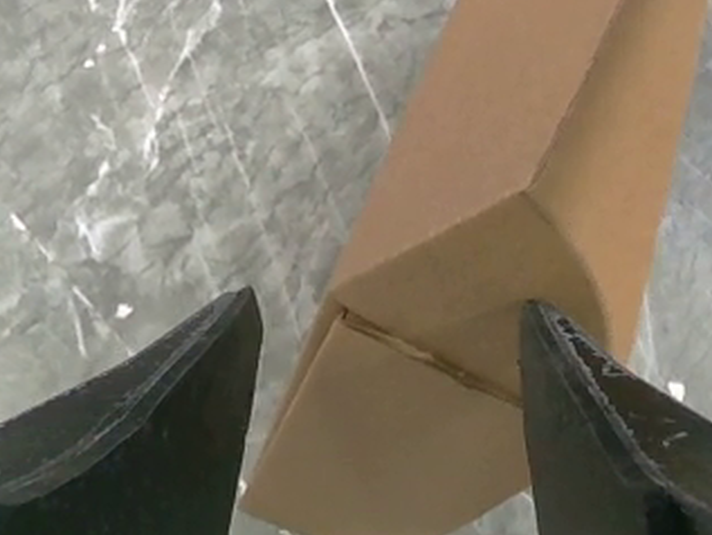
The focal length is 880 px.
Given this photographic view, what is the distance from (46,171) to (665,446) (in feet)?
1.10

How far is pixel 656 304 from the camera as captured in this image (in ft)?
1.36

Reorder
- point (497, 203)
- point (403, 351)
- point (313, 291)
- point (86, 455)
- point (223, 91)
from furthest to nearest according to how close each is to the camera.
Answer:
1. point (223, 91)
2. point (313, 291)
3. point (403, 351)
4. point (497, 203)
5. point (86, 455)

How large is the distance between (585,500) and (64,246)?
30.4 cm

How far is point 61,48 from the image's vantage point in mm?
401

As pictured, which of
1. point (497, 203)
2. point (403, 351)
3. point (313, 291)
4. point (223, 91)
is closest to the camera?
point (497, 203)

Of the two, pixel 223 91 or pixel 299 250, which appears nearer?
pixel 299 250

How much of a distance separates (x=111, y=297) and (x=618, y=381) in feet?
0.93

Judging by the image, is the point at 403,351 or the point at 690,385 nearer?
the point at 403,351

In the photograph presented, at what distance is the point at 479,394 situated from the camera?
19.1 centimetres

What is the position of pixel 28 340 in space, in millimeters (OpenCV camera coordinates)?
(-123, 27, 342)

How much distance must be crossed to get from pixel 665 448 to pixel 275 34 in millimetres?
379

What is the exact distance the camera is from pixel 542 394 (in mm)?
124

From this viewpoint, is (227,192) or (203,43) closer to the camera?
(227,192)

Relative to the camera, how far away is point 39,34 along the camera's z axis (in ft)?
1.31

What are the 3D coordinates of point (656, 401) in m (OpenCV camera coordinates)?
(0.034, 0.015, 0.097)

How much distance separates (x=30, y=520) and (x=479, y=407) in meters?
0.14

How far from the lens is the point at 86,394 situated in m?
0.10

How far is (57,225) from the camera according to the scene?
14.31 inches

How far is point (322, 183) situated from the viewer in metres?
0.40

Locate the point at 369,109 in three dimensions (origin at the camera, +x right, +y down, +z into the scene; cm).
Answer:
(0.7, -7.7, 42.5)

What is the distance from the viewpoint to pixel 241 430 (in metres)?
0.14

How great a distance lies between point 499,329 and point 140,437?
0.329 feet
